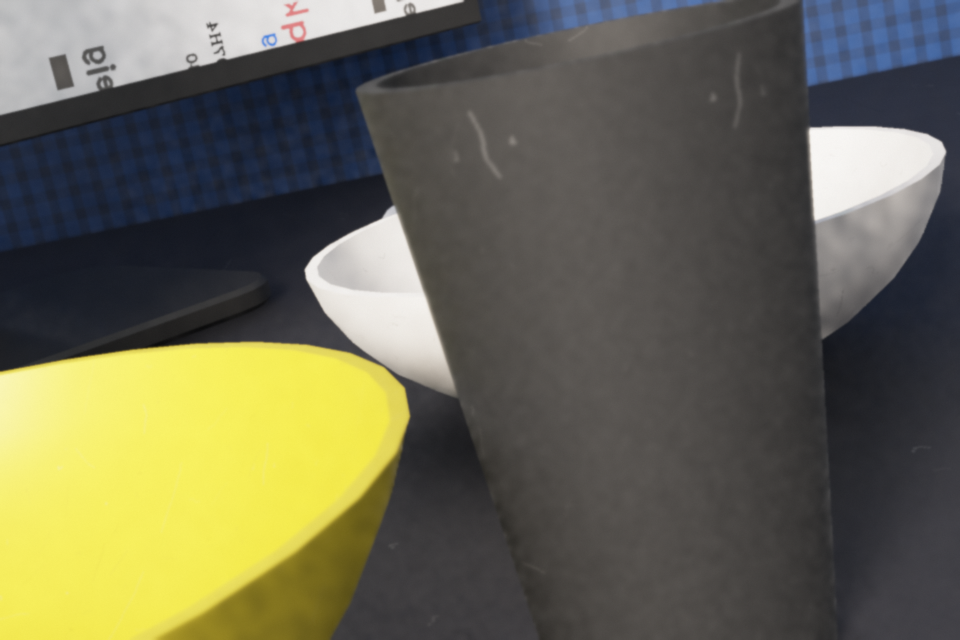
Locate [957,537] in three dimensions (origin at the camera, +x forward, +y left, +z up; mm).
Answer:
(271, -83, -38)

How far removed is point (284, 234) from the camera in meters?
0.755

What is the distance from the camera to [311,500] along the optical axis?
267 mm

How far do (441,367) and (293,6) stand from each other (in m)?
0.368

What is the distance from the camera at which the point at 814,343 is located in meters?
0.227

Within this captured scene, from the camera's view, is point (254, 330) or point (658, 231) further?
point (254, 330)

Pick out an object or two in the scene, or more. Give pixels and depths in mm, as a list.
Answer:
- cup (632, 312): 208 mm

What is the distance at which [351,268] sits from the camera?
0.429m

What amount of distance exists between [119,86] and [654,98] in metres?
0.470

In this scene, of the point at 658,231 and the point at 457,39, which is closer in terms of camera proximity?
the point at 658,231

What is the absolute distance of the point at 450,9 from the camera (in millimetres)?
740

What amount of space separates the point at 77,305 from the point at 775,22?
1.509 ft

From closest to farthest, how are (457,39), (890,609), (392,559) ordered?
(890,609), (392,559), (457,39)

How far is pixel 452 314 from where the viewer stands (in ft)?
0.729

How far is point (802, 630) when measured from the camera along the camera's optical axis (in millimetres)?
231

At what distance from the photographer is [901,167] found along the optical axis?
1.344ft

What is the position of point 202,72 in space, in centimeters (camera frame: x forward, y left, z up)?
(65.6, 11.7, 10.5)

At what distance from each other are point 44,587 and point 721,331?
0.509 feet
